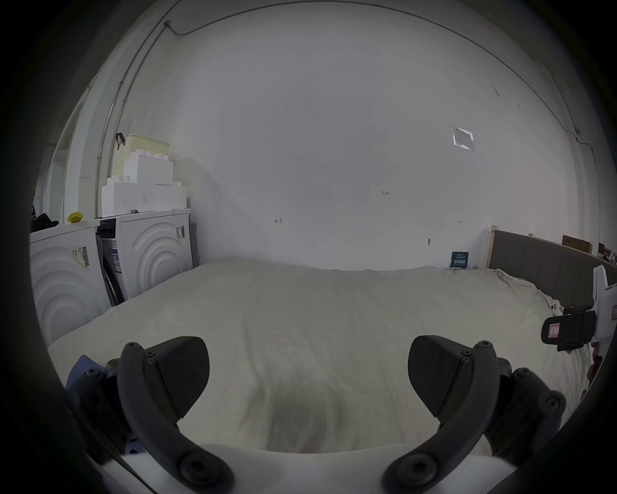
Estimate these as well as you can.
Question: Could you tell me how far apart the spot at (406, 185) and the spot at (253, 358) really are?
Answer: 45.3 inches

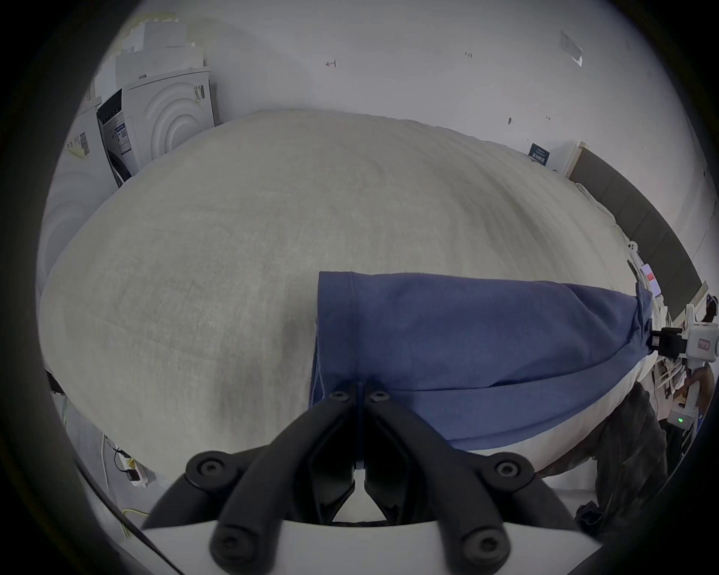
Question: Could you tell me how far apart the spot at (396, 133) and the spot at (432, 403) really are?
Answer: 23.8 inches

